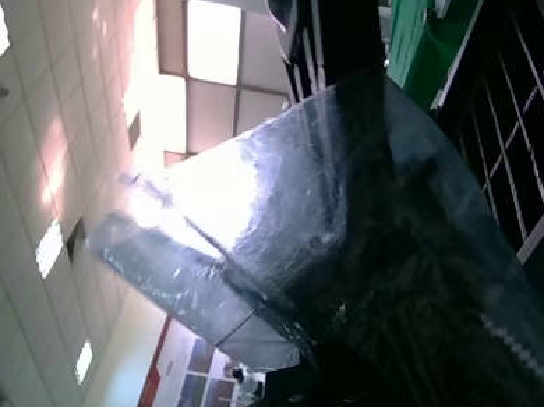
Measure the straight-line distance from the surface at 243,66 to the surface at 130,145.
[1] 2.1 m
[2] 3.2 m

[1]

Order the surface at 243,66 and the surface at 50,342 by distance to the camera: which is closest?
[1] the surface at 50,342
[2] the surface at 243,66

[1]

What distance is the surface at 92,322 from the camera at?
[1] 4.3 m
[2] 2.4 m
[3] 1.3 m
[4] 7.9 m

[4]

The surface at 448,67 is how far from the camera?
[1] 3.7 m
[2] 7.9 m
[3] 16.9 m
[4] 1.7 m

[4]

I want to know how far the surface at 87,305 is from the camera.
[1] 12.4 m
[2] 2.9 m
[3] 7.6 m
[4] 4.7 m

[3]

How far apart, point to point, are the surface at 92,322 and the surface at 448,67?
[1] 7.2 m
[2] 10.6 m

[1]

